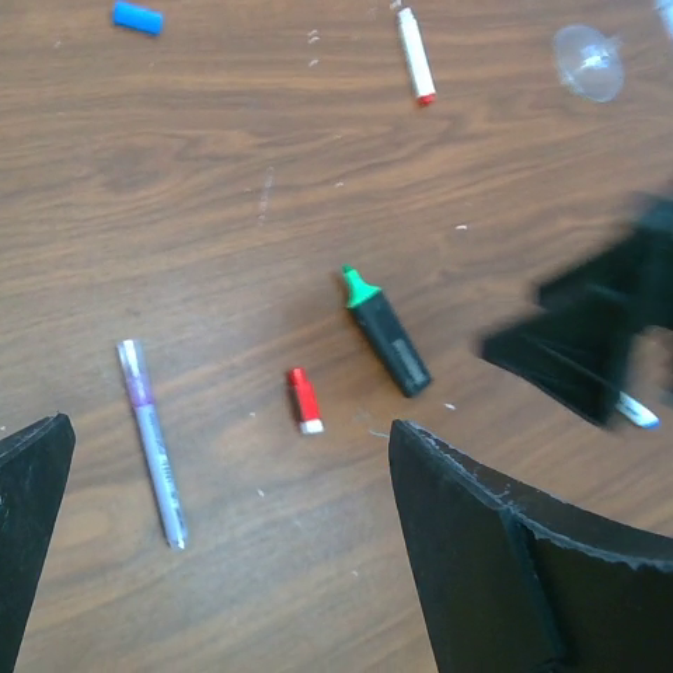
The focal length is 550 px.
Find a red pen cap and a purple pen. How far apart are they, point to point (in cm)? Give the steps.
Red pen cap: at (303, 400), depth ≈ 33.4 cm
Purple pen: at (152, 442), depth ≈ 30.3 cm
Gap in the image plane ≈ 8.9 cm
Depth gap = 33.4 − 30.3 = 3.1 cm
Straight-line distance = √(gap in the image plane² + depth gap²) = √(8.9² + 3.1²) = 9.4 cm
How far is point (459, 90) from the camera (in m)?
0.450
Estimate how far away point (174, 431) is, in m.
0.317
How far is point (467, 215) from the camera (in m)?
0.424
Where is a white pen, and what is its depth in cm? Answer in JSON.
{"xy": [415, 35], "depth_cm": 43.6}
